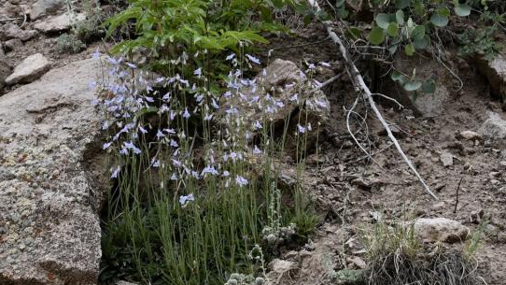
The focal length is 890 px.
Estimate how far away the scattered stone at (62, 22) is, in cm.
547.3
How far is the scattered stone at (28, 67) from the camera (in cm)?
513.3
